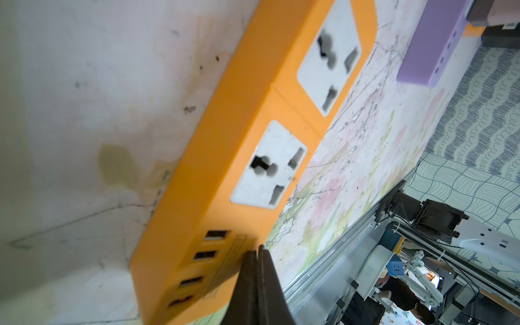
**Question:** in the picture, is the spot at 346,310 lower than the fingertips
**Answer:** Yes.

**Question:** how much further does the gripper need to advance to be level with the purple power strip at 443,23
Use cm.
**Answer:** 15.0 cm.

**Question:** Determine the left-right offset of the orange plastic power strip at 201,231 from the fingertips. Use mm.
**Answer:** Left: 20 mm.

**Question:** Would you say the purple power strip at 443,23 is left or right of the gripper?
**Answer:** Right.

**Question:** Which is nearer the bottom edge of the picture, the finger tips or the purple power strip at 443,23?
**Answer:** The finger tips.

